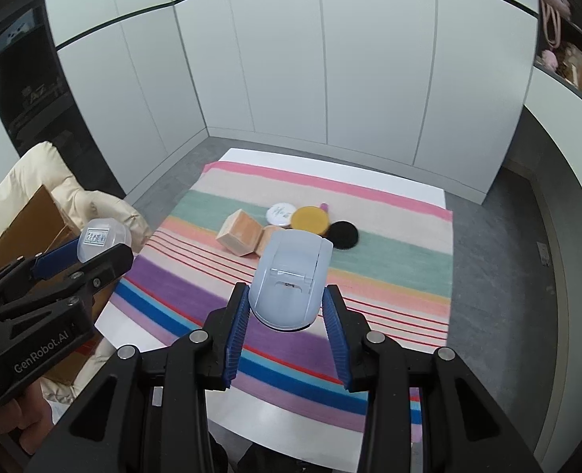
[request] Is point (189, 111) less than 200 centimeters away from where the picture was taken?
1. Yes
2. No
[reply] 1
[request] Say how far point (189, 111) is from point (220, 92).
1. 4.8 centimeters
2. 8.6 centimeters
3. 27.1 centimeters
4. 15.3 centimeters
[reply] 3
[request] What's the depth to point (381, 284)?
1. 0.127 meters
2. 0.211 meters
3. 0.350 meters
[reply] 3
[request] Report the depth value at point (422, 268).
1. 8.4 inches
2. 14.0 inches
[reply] 2
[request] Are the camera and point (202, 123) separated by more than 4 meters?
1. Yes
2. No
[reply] 2
